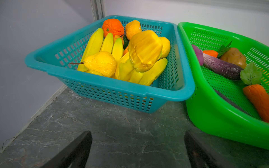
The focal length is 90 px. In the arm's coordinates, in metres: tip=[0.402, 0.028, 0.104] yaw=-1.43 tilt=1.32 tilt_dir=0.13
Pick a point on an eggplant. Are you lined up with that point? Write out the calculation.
Eggplant: at (220, 68)
Where the gripper would land if lowered vertically: (131, 160)
Offset right in the picture ≈ 0.269 m
Offset up in the picture ≈ 0.208 m
Picture right, in the arm's axes = (cos(yaw), sin(yaw)) = (cos(-1.43), sin(-1.43)) = (0.140, -0.990)
Picture up, in the arm's axes = (-sin(yaw), cos(yaw)) = (0.990, 0.140)
Move = offset right * picture right + offset up * picture up = 0.269 * (0.140, -0.990) + 0.208 * (0.990, 0.140) = (0.244, -0.237) m
New position = tip + move = (0.402, 0.028) + (0.244, -0.237) = (0.646, -0.209) m
Length of the move = sqrt(0.244^2 + (-0.237)^2) = 0.340 m
Lined up (within 0.02 m)? 0.340 >= 0.02, so no
